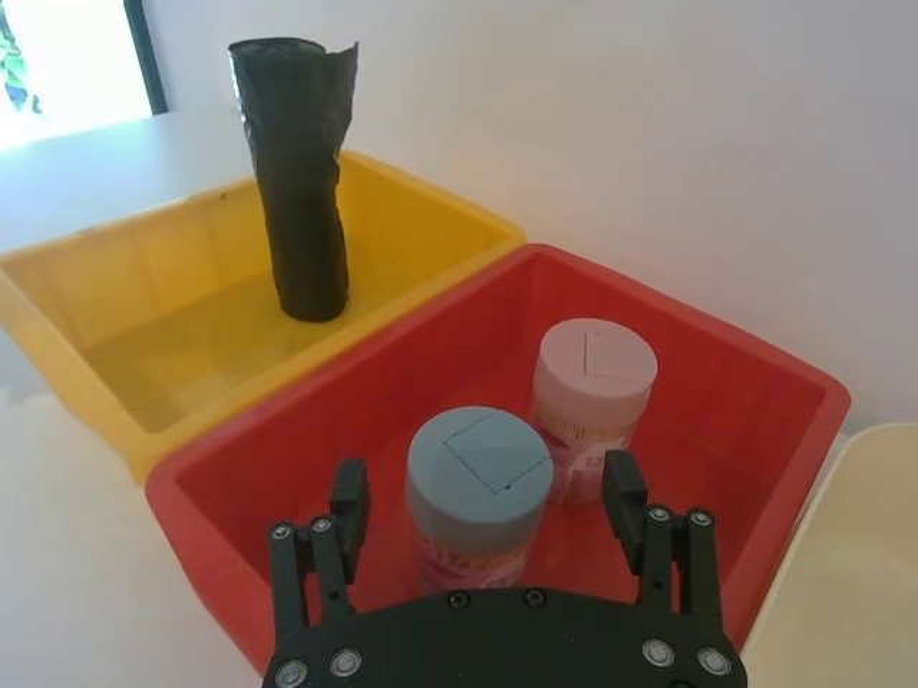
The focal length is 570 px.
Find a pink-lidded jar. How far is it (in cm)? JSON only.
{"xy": [594, 403], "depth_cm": 21.9}
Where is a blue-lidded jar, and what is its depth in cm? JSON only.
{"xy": [476, 496], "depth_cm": 17.5}
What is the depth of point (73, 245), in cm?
29.5
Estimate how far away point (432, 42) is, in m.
0.377
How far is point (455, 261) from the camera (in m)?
0.370
